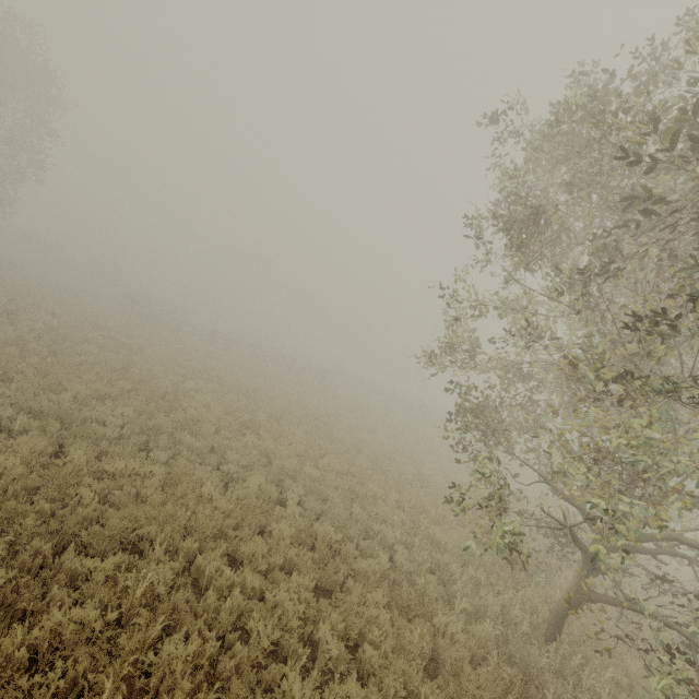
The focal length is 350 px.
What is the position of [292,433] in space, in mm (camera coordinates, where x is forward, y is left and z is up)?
(15031, 2466, -3593)

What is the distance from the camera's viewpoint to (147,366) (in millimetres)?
16406

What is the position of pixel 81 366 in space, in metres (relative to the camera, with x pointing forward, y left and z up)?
(12.93, 9.92, -0.63)

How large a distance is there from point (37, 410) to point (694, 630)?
13.5 meters

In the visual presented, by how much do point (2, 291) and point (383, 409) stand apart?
2686 cm

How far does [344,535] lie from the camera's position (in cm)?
830

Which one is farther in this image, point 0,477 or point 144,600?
point 0,477

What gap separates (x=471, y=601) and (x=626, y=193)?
8049 millimetres

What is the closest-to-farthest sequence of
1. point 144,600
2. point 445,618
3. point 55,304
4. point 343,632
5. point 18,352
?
point 144,600
point 343,632
point 445,618
point 18,352
point 55,304

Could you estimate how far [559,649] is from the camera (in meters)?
6.46

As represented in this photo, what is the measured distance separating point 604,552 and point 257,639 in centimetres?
441

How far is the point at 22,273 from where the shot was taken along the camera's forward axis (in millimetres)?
30125

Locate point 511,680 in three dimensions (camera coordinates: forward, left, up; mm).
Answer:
(5691, -2641, -5398)

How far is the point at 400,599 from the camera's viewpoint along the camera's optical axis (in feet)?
21.1

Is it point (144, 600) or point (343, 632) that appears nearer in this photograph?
point (144, 600)

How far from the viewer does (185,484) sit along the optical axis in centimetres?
717

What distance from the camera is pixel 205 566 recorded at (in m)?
5.78

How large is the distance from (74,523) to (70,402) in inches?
218

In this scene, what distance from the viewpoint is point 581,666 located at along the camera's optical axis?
672 cm

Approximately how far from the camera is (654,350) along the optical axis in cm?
355

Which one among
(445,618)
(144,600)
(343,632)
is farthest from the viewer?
(445,618)

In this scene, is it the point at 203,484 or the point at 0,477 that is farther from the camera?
the point at 203,484

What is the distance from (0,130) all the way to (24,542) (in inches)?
1331
